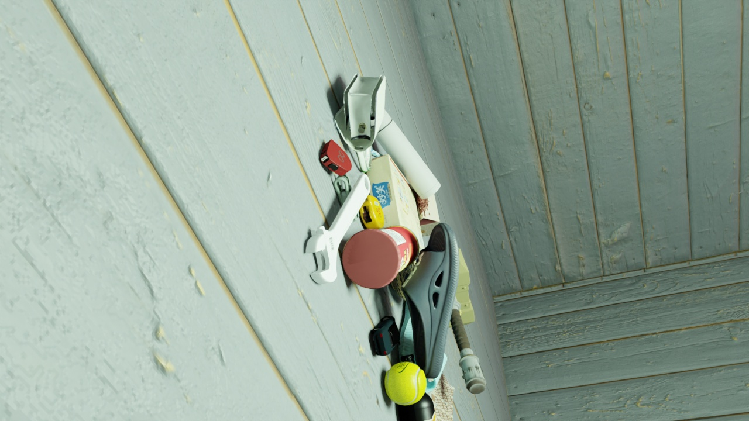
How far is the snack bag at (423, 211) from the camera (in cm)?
129.0
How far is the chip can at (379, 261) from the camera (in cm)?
87.0
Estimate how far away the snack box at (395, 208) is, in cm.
110.0
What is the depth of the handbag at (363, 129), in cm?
98.0
